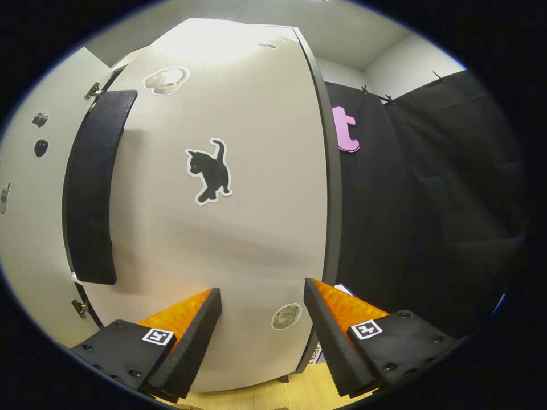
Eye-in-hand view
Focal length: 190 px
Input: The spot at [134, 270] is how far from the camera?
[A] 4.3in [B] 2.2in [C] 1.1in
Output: [A]
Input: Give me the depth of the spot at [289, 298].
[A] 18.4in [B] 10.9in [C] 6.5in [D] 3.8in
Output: [C]
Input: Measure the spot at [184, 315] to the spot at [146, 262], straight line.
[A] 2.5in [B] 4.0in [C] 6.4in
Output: [A]
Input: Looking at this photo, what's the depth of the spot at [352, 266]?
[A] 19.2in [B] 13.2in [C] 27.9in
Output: [C]
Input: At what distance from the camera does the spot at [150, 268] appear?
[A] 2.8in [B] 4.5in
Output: [B]
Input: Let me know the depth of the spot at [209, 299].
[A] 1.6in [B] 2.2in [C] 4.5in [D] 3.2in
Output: [C]
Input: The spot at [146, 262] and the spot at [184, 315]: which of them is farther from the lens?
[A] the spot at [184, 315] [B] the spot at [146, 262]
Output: [B]
